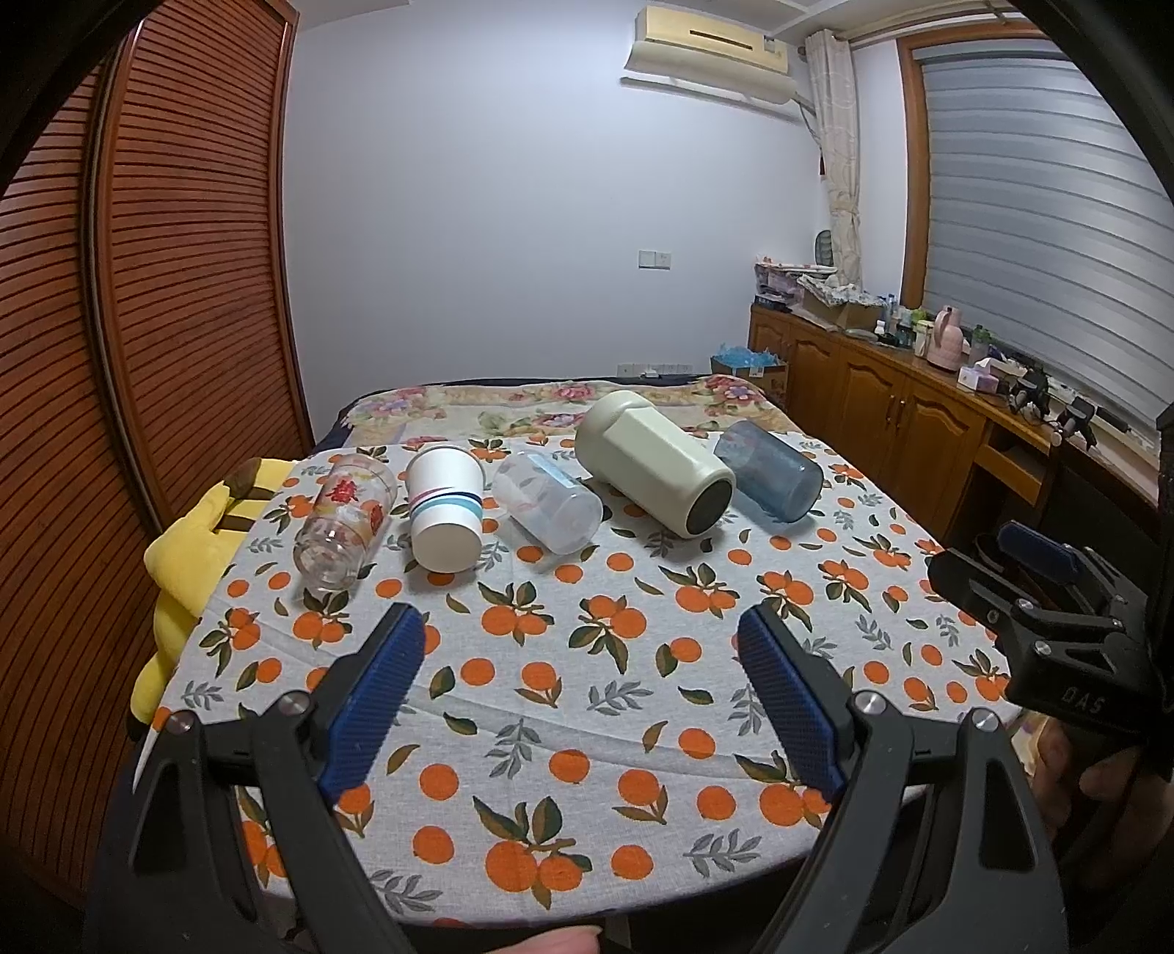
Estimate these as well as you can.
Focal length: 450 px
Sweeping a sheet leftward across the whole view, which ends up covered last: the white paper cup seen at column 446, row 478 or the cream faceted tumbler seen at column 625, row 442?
the white paper cup
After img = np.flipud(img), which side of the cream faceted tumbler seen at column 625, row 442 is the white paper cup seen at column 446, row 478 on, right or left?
left
